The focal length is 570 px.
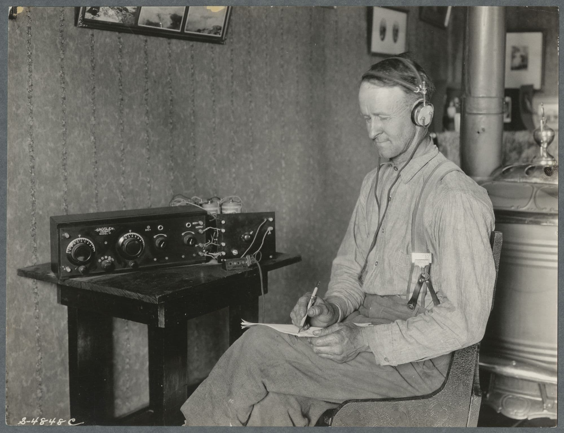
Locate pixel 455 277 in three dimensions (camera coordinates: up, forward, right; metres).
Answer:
(-0.17, 1.62, 0.50)

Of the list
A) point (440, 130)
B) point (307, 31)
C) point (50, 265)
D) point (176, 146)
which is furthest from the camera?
point (440, 130)

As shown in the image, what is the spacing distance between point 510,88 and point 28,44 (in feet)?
11.7

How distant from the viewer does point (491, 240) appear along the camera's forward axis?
1.67 m

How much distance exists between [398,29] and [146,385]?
9.68ft

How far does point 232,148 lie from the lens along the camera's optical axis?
10.1 feet

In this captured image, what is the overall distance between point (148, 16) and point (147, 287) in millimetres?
1293

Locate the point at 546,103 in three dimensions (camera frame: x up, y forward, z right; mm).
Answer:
(887, 4441, 2082)

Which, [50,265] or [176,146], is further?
[176,146]

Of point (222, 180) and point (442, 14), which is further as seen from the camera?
point (442, 14)

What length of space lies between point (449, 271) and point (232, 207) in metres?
1.03

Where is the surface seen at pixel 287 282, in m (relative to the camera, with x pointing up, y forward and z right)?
(-0.42, 3.57, 0.03)

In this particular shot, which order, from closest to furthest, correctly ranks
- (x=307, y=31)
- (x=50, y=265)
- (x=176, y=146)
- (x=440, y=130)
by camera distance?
(x=50, y=265), (x=176, y=146), (x=307, y=31), (x=440, y=130)

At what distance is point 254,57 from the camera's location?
3.13 metres

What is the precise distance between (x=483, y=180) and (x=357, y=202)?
915 mm

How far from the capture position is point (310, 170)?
3.62m

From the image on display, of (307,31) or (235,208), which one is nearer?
(235,208)

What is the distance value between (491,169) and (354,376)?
153cm

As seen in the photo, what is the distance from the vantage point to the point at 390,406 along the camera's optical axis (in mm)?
1688

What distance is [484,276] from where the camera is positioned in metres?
1.61

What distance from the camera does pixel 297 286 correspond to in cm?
365

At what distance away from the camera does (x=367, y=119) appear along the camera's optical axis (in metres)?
1.90

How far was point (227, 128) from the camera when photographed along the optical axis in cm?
303
